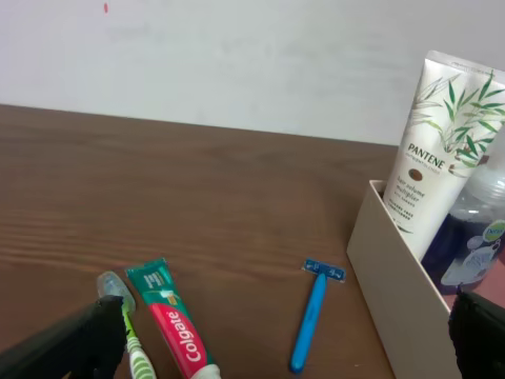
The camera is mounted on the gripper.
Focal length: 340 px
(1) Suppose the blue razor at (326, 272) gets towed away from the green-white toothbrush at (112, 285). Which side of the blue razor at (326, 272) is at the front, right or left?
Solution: right
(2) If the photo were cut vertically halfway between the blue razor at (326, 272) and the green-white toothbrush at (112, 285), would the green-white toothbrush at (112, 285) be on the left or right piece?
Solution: left
